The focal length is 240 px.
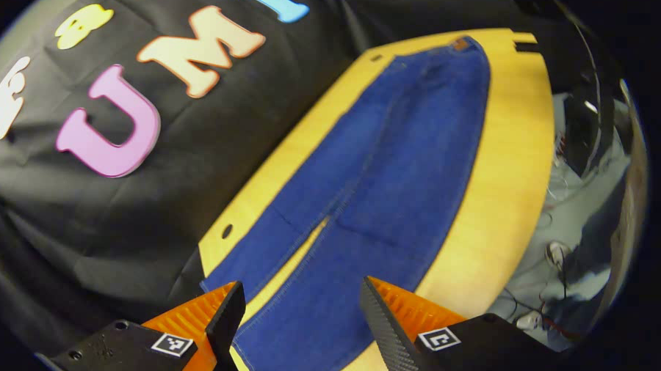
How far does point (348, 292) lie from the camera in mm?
271

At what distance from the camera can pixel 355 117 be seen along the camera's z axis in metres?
0.582

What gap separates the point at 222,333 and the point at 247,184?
736 mm

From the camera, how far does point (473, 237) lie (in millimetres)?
223

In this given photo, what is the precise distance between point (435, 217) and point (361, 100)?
0.479m

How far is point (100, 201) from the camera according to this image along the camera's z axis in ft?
1.474

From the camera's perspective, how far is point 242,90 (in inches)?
26.41

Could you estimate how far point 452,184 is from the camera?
284 mm

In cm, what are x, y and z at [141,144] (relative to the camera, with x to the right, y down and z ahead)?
(-54.5, -14.0, 51.3)

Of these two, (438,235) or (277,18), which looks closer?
(438,235)

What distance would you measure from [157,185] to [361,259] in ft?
2.123

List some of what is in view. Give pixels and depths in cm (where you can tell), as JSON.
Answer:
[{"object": "yellow wooden table", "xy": [504, 176]}, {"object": "jeans", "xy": [375, 190], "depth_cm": 37.1}]

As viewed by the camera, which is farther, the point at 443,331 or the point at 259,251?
the point at 259,251

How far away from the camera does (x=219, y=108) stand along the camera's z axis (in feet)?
2.103

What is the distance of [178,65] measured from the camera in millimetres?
510

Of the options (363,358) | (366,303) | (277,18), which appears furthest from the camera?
(277,18)

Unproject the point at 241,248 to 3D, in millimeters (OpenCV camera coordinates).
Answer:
(-208, 173, 509)

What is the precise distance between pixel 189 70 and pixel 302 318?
0.770m
